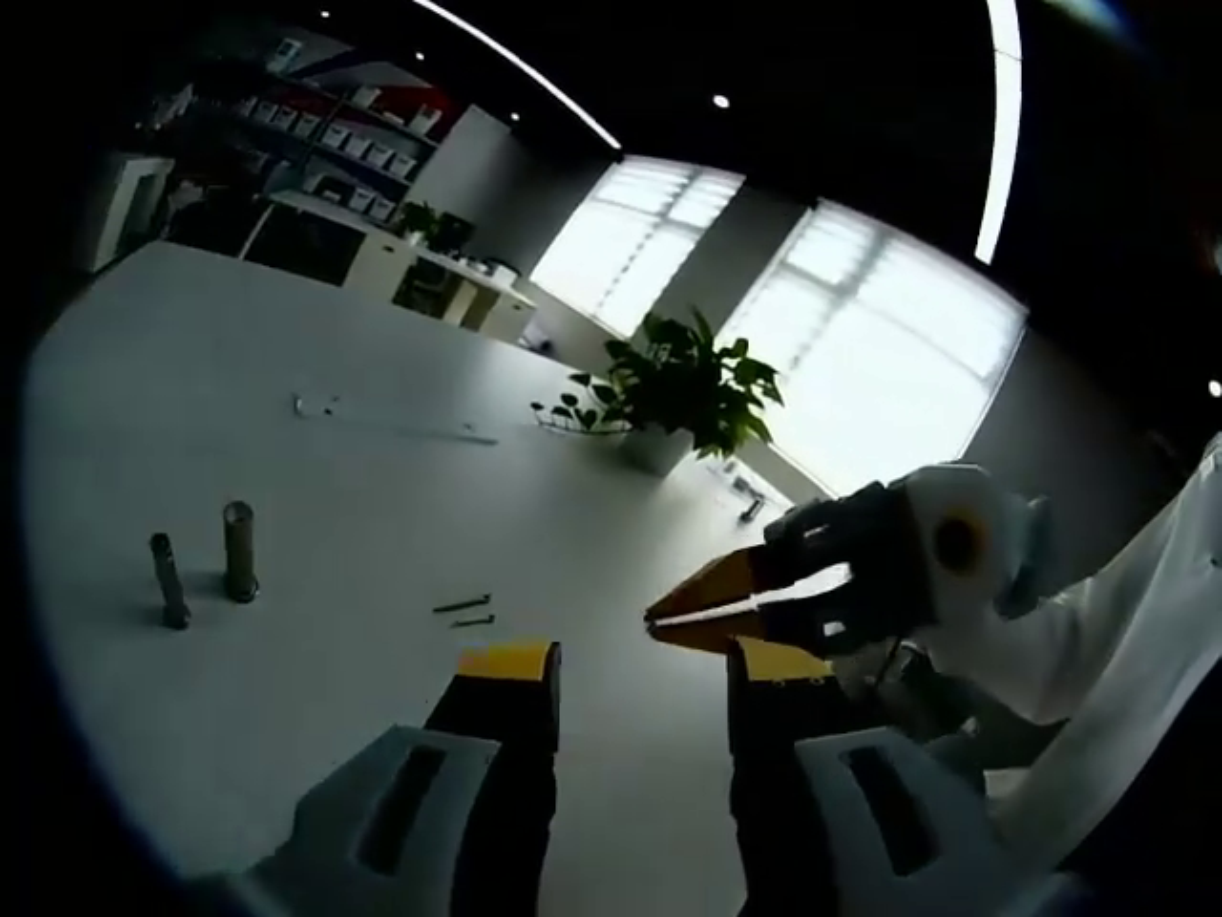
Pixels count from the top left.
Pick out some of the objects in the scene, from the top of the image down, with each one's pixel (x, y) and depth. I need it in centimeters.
green potted plant: [417, 220], 228.3 cm
window blind: [640, 224], 323.8 cm
white cabinet: [382, 260], 199.8 cm
white cabinet: [506, 319], 292.2 cm
window blind: [888, 352], 210.7 cm
green potted plant: [678, 394], 80.8 cm

